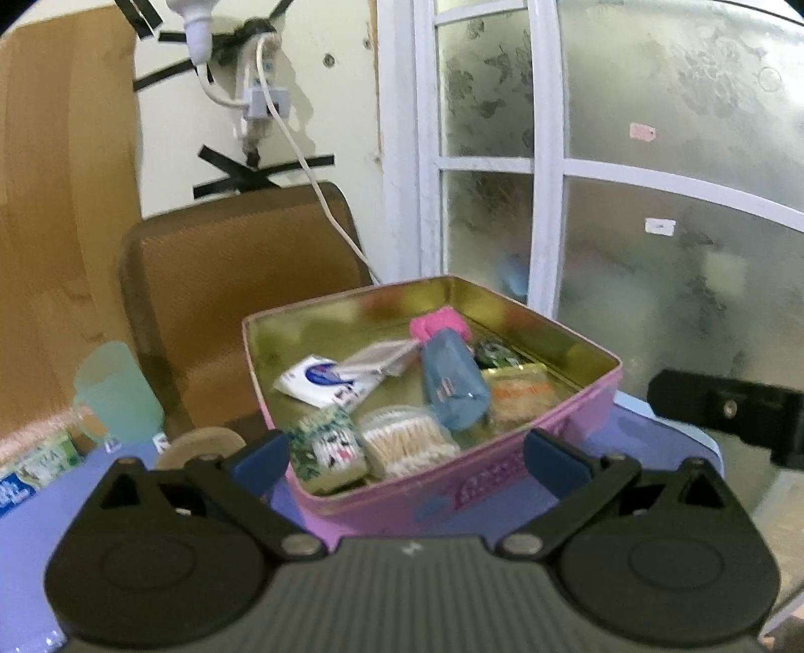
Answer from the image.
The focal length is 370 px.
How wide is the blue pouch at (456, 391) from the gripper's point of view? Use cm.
around 4.8 centimetres
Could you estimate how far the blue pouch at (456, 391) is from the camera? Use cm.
around 26.8 centimetres
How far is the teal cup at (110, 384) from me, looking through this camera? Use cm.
around 27.0 centimetres
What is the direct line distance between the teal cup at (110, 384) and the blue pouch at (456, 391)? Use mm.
around 324 millimetres
